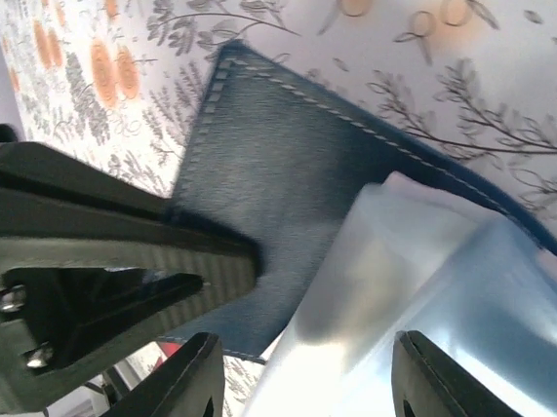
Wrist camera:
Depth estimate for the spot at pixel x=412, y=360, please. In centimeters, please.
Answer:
7.9
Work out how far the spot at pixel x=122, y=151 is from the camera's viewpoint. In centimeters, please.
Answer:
28.9
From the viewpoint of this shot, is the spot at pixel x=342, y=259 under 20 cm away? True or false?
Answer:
True
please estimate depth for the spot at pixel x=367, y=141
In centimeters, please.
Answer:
10.2
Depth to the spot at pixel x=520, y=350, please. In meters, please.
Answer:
0.086
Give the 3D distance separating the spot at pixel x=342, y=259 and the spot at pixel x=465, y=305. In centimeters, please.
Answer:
3.0
